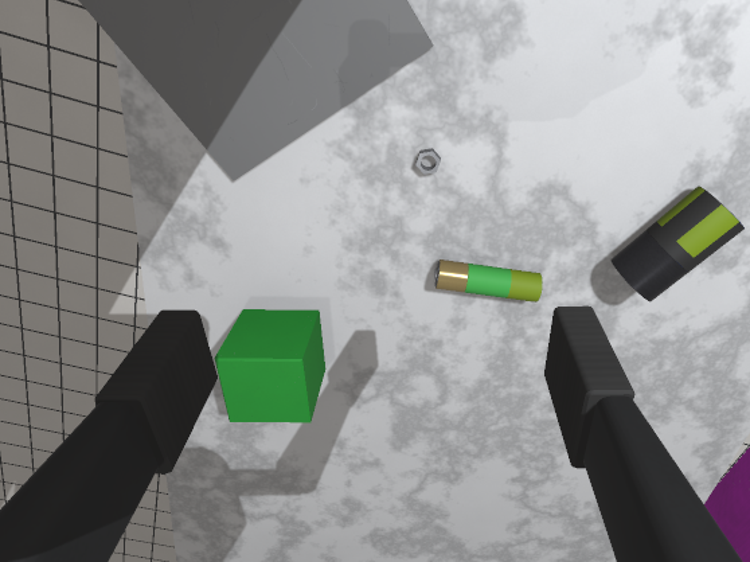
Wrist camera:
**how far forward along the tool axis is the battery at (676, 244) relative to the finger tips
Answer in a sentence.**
That'd be 3.9 inches.

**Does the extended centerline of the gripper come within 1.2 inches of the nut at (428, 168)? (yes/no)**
yes

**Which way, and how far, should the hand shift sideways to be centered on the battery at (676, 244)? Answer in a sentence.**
I'd say 4.6 inches to the right.

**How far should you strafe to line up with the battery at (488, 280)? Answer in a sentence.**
It comes to 1.6 inches to the right.

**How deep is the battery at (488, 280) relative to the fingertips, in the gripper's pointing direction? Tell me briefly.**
4.3 inches along the approach axis.

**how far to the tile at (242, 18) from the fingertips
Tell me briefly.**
5.8 inches.

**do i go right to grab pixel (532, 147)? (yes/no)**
yes

